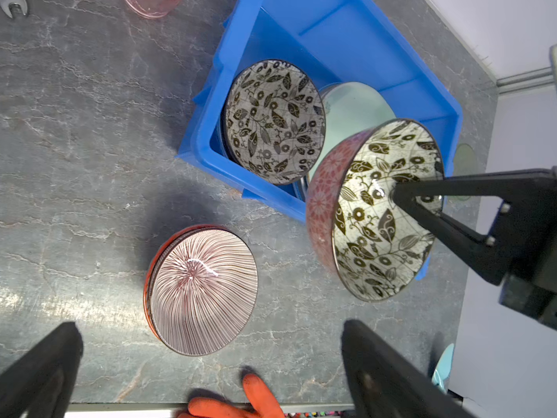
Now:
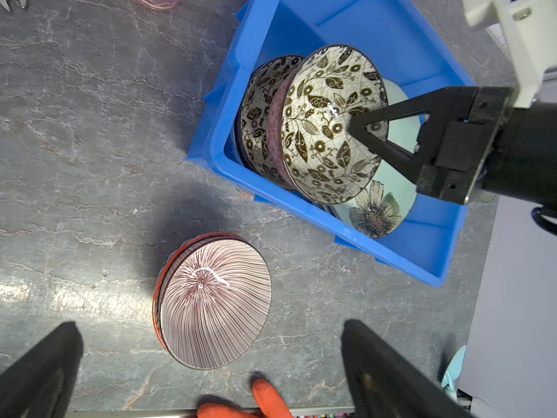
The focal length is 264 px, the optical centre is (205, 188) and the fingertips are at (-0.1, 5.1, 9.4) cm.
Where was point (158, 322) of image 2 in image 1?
[148, 310]
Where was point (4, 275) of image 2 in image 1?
[1, 265]
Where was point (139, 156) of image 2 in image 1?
[131, 154]
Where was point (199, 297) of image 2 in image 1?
[189, 289]
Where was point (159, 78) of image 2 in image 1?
[151, 81]
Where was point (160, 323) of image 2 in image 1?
[151, 311]
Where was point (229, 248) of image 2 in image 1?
[218, 240]
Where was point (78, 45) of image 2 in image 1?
[75, 49]
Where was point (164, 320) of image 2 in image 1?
[155, 309]
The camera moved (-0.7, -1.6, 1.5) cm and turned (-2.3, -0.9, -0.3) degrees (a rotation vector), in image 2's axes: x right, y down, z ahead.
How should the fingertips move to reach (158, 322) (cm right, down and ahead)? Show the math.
In image 1: (148, 310)
Lens distortion: small
Without the rotation = (148, 310) rotated by (2.3, 0.9, 0.3) degrees = (153, 297)
Shift in y = 297 - 322 = -25 px
Pixels from centre = 297 - 188 = 109 px
Depth = (focal length * move down - pixels from centre * move ahead) / shift = (264 * (-1.6) - 109 * 1.5) / (-25) = (-422.4 - 163.5) / (-25) = -585.9 / (-25) = 23.4 cm
Right of the camera ~ -4.2 cm
Down from the camera ~ 11.1 cm
Offset = (right, down, depth) - fingertips = (-4.2, 11.1, 23.4) - (-0.1, 5.1, 9.4) = (-4.1, 6.0, 14.0) cm
Would the fingertips close on that exact spot? no
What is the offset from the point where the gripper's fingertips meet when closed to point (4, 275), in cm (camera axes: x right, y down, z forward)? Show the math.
In image 1: (1, 265)
Lens distortion: small
Without the rotation = (1, 265) rotated by (2.3, 0.9, 0.3) degrees = (9, 252)
Shift in y = 252 - 275 = -23 px
Pixels from centre = 252 - 188 = 64 px
Depth = (focal length * move down - pixels from centre * move ahead) / shift = (264 * (-1.6) - 64 * 1.5) / (-23) = (-422.4 - 96) / (-23) = -518.4 / (-23) = 22.5 cm
Right of the camera ~ -17.1 cm
Down from the camera ~ 6.9 cm
Offset = (right, down, depth) - fingertips = (-17.1, 6.9, 22.5) - (-0.1, 5.1, 9.4) = (-17.0, 1.8, 13.1) cm
Would the fingertips close on that exact spot? no
